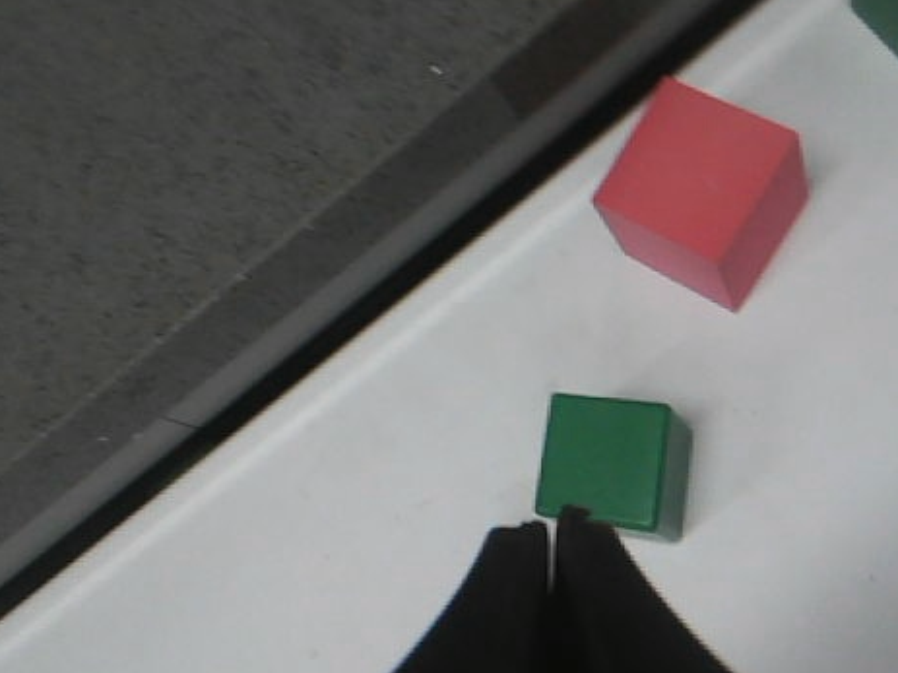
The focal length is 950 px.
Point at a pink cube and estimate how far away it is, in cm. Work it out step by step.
Position in the image: (699, 198)
Endpoints: (660, 270), (748, 112)
Size in pixels = √((748 − 660)² + (270 − 112)²) = 181 px
True size ≈ 7.4 cm
Distance from the camera = focal length × true size / size in pixels = 950 × 7.4 / 181 = 38.8 cm
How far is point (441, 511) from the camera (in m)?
0.44
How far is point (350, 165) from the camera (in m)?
0.38
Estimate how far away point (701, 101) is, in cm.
38.0
